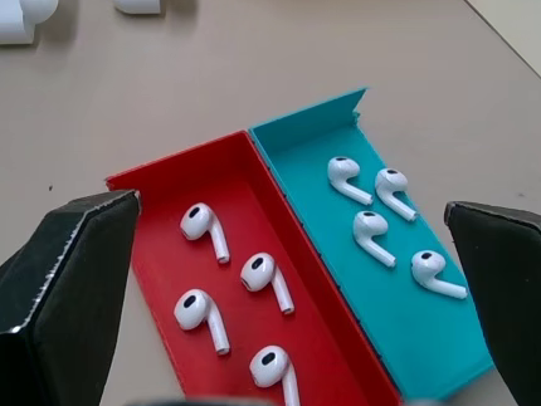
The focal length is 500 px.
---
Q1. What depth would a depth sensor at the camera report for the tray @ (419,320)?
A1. It's about 23 centimetres away.

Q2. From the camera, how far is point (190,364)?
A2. Estimated at 21 centimetres.

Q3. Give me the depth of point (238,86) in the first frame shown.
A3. That's 29 centimetres.

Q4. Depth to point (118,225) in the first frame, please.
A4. The camera is 9 centimetres from point (118,225) in the first frame.

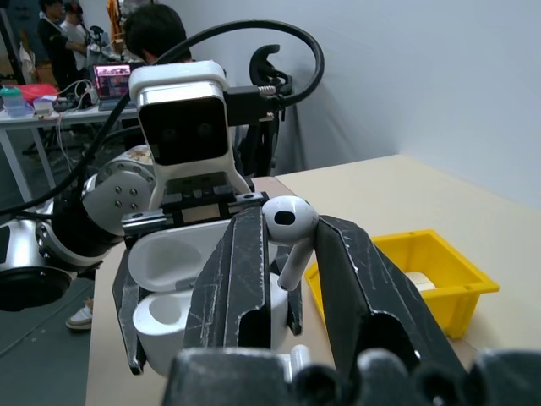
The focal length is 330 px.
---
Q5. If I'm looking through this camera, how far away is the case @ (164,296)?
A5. 14 centimetres.

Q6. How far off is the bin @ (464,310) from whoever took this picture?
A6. The depth is 34 centimetres.

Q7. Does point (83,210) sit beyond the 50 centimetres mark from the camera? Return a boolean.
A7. false

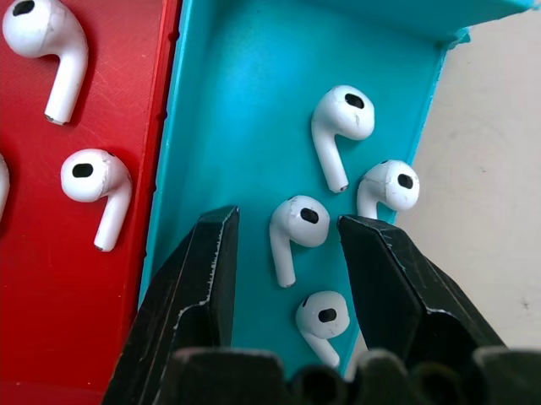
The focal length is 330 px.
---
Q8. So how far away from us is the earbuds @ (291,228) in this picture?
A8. Around 10 centimetres.

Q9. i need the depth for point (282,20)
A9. 10 centimetres.

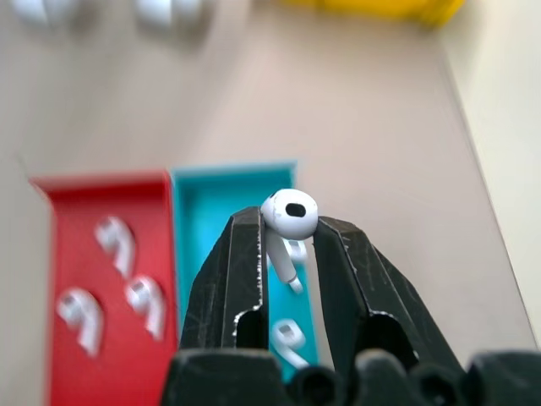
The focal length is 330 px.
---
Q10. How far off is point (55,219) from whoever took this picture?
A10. 19 centimetres.

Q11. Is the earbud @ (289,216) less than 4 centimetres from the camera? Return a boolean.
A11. false

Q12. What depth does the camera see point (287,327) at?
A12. Looks like 18 centimetres.

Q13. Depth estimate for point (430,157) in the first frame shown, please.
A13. Somewhere near 28 centimetres.

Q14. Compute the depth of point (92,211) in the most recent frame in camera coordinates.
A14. The camera is 19 centimetres from point (92,211) in the most recent frame.

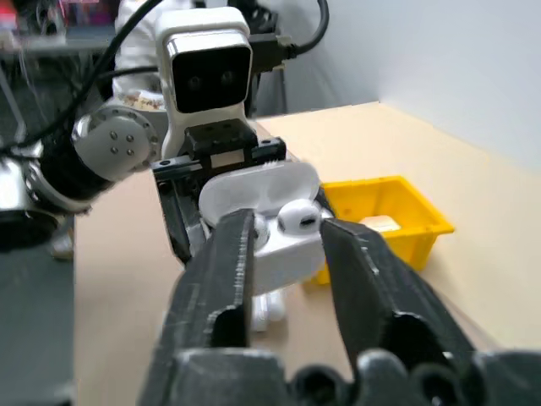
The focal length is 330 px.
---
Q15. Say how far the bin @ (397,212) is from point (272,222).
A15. About 38 centimetres, straight-line.

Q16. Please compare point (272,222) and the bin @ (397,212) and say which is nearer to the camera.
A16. Point (272,222) sits closer.

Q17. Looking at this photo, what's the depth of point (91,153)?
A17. Looks like 26 centimetres.

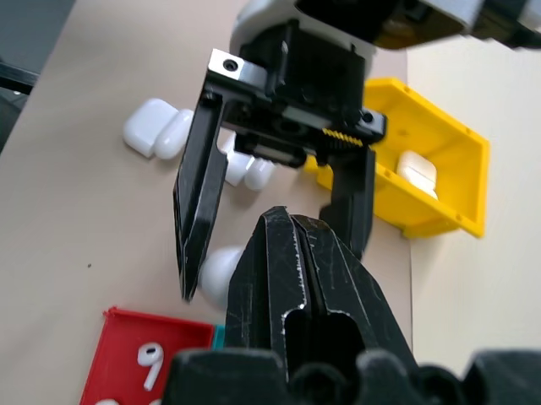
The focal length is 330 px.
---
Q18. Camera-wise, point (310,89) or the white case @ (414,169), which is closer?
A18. Point (310,89) is closest.

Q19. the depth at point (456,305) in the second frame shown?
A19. About 34 centimetres.

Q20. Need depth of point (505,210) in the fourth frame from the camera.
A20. That's 23 centimetres.

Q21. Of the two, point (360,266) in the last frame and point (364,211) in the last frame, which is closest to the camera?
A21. It looks like point (360,266) in the last frame is nearer.

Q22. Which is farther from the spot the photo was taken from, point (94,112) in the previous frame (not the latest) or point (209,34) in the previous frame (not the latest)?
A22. It's point (94,112) in the previous frame (not the latest).

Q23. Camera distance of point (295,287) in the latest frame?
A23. I'd say 6 centimetres.

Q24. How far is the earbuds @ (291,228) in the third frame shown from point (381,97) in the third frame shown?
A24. Around 5 centimetres.

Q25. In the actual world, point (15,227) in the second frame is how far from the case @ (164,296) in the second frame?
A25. Straight line: 23 centimetres.

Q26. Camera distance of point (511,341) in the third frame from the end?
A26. It's roughly 20 centimetres from the lens.

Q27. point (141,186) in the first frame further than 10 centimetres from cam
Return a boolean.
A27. true

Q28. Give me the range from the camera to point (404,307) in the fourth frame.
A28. Around 6 centimetres.

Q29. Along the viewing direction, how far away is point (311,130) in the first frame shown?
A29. That's 27 centimetres.

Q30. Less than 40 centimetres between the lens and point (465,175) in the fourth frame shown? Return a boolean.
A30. true

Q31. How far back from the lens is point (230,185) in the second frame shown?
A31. The camera is 17 centimetres from point (230,185) in the second frame shown.

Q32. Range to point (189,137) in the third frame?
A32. I'd say 10 centimetres.

